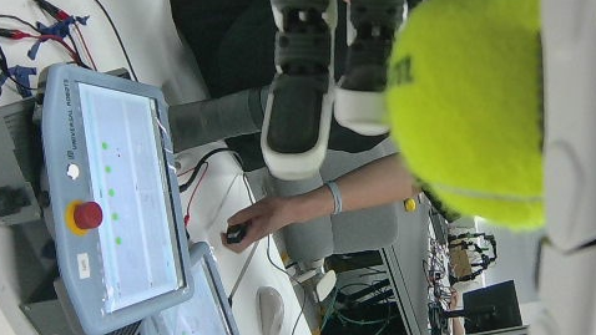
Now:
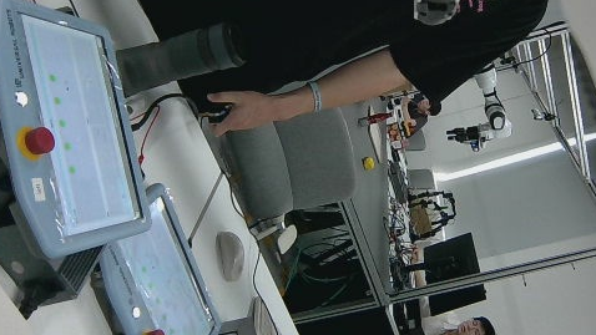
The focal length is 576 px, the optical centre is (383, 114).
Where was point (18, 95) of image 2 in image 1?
[69, 167]
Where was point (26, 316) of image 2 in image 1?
out of view
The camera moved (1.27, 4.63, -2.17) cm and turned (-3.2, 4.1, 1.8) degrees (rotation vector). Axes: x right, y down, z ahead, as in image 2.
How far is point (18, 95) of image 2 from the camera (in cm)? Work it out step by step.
In image 1: (69, 167)
Lens distortion: small
With the camera's turn undone = (69, 167) rotated by (3.2, -4.1, -1.8) degrees = (16, 147)
Parallax in y = 147 - 95 = 52 px
Pixels from centre = 147 - 114 = 33 px
Depth = (focal length × move down - pixels from centre × move ahead) / parallax = (576 × 4.63 - 33 × (-2.17)) / 52 = (2666.88 - (-71.61)) / 52 = 2738.49 / 52 = 52.7 cm
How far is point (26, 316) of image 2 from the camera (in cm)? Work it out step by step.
In image 1: out of view, so can't triangulate
Depth by eye ≈ 51.1 cm
